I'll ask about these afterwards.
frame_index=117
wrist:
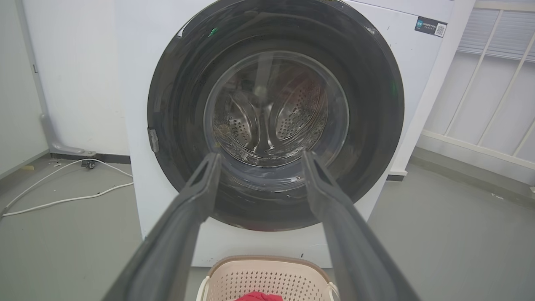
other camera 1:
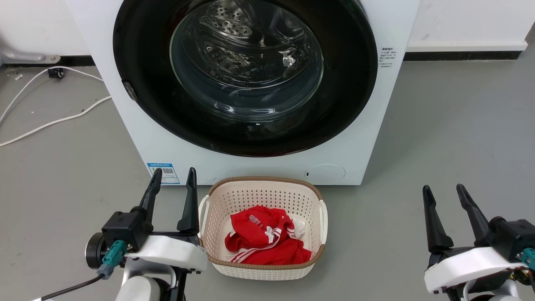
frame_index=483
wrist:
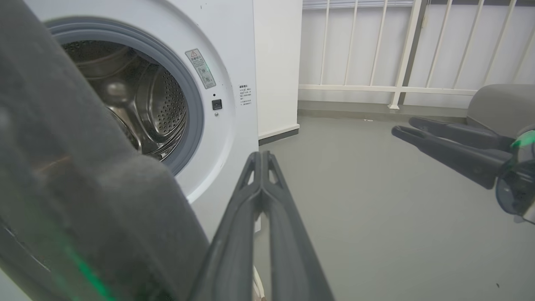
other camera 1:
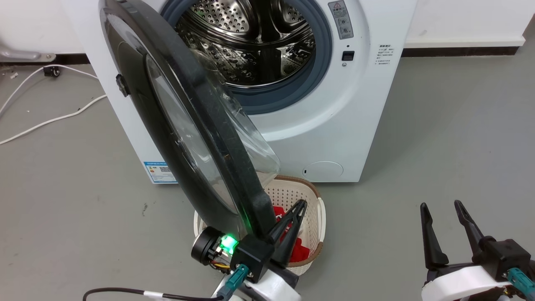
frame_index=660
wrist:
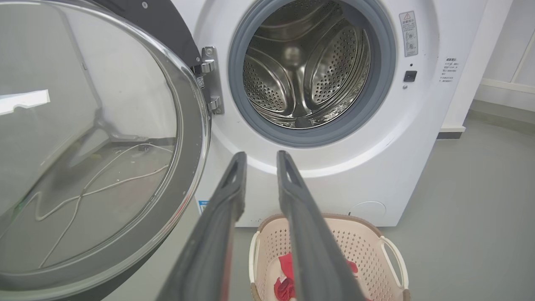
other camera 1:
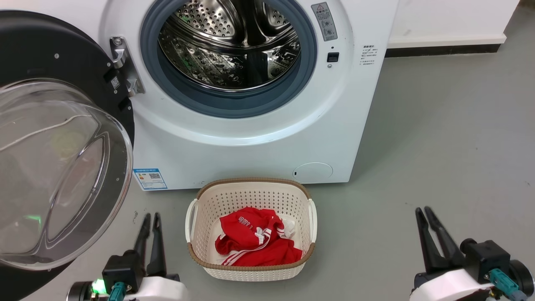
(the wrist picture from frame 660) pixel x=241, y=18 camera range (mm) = 377
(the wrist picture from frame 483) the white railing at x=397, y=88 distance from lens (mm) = 1729
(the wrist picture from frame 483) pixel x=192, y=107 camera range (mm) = 440
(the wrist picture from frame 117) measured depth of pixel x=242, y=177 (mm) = 494
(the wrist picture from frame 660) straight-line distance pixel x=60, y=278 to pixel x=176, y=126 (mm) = 226
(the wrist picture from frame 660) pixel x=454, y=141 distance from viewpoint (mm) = 1095
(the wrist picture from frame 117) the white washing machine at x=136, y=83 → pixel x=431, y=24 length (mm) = 565
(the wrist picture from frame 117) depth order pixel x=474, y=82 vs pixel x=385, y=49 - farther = pixel x=474, y=82
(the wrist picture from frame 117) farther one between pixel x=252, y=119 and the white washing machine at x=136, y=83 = pixel x=252, y=119
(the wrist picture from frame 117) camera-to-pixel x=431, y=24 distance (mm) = 372
